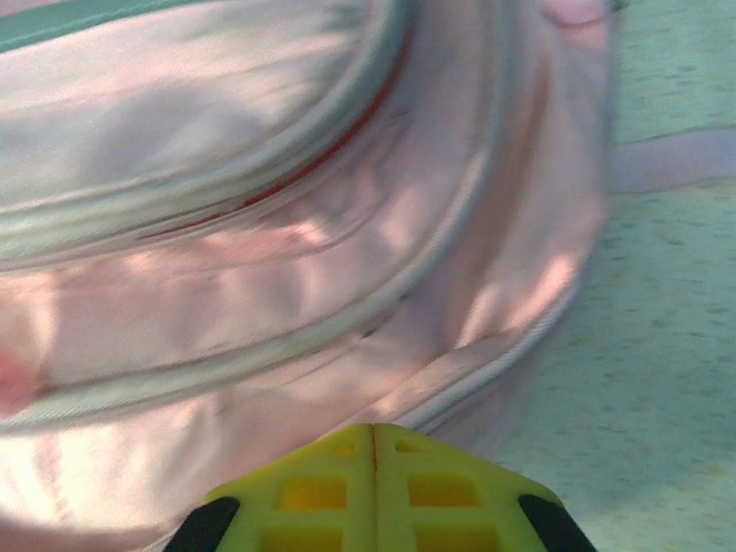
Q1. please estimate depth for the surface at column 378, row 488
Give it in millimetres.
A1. Maybe 66 millimetres.

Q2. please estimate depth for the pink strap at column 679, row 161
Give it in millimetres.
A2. Maybe 212 millimetres.

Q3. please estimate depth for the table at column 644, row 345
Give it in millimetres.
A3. Maybe 189 millimetres.

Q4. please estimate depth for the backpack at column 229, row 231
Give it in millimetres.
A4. Maybe 180 millimetres.

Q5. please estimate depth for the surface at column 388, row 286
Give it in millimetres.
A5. Maybe 179 millimetres.

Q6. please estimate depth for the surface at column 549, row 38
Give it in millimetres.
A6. Maybe 221 millimetres.

